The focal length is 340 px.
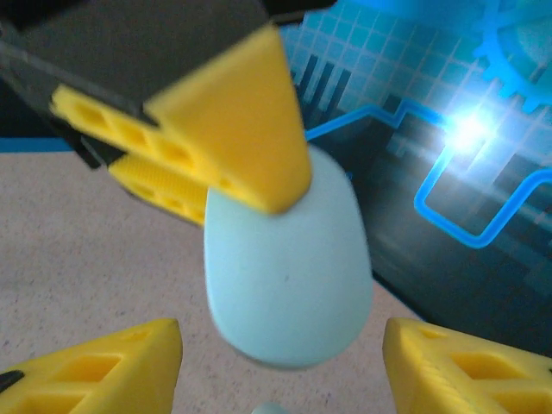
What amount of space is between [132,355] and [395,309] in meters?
0.561

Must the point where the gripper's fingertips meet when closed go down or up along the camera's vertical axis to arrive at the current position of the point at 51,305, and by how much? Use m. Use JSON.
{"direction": "down", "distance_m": 0.070}

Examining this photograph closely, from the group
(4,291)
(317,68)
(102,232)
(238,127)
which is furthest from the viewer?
(317,68)

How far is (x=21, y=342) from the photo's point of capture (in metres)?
0.324

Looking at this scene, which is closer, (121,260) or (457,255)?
(121,260)

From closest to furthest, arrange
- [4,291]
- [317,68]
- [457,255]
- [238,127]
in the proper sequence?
[238,127], [4,291], [457,255], [317,68]

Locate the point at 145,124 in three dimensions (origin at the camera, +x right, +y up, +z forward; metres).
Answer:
(-0.027, 0.017, 0.068)

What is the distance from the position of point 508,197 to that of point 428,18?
11.80 inches

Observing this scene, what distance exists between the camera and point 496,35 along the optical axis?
464 mm

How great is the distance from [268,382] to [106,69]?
0.382 metres

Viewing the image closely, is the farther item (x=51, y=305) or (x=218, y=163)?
(x=51, y=305)

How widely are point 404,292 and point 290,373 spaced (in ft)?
1.012

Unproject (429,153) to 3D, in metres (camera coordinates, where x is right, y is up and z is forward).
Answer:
(0.249, 0.092, 0.548)

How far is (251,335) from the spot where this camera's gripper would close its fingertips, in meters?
0.021

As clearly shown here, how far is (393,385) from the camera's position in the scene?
0.286ft

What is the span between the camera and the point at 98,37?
65 mm

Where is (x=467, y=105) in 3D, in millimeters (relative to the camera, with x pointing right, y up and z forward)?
(285, 157, 500)

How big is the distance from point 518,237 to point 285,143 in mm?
532

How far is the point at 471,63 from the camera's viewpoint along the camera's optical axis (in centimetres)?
48.9

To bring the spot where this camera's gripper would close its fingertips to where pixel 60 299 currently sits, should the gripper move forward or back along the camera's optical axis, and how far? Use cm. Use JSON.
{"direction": "forward", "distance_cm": 28.2}

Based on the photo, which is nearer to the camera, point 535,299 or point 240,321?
point 240,321

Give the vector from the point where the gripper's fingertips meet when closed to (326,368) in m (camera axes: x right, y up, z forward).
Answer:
(0.060, -0.162, 0.324)

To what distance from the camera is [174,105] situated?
0.062 m

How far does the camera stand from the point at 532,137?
0.452 m

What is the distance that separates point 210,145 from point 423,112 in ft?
1.835

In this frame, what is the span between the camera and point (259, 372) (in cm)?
38.3

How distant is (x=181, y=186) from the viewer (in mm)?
112
